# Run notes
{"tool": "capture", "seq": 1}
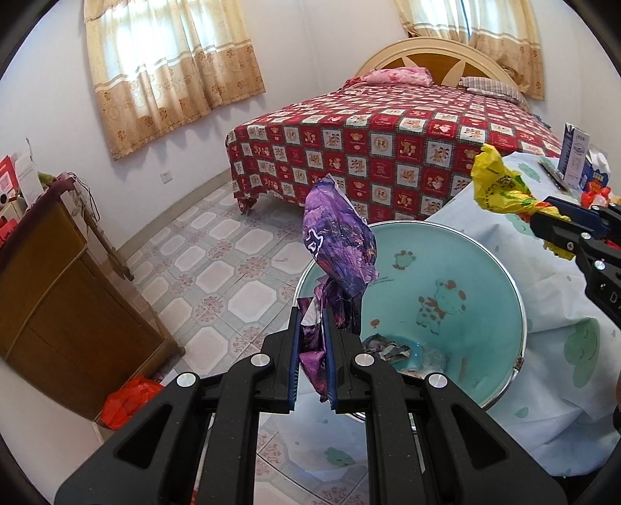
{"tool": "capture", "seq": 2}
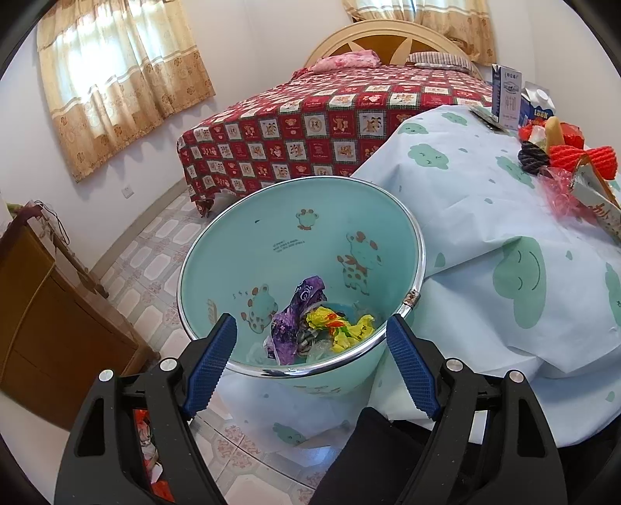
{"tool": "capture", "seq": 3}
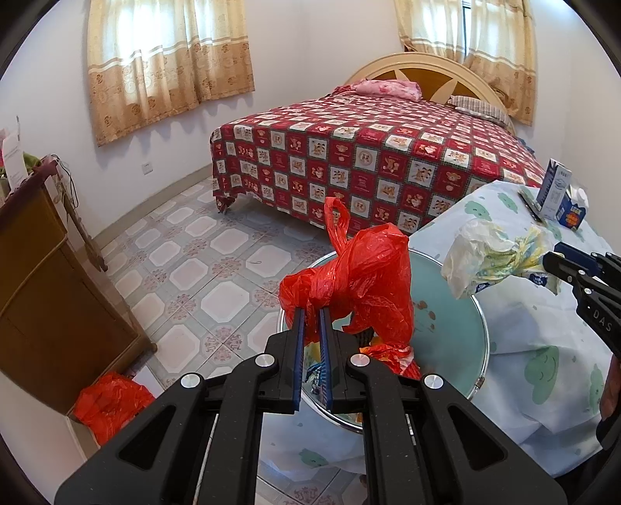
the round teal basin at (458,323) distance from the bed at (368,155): 0.642 m
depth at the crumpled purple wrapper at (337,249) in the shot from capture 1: 0.144 m
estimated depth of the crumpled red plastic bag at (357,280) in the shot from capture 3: 0.113 m
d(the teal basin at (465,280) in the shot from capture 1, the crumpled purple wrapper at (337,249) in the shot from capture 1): 0.200 m
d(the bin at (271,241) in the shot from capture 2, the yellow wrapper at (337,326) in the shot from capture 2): 0.146 m
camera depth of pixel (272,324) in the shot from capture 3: 0.900 m
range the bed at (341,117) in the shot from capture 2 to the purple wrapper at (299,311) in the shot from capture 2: 0.607 m
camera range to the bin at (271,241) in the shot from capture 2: 0.318 m
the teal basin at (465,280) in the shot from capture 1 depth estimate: 0.244 m
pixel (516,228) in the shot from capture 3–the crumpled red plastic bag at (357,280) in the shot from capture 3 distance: 0.380 m
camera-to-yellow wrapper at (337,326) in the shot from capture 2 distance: 0.315 m
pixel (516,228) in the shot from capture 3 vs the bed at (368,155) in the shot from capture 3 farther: the bed at (368,155) in the shot from capture 3
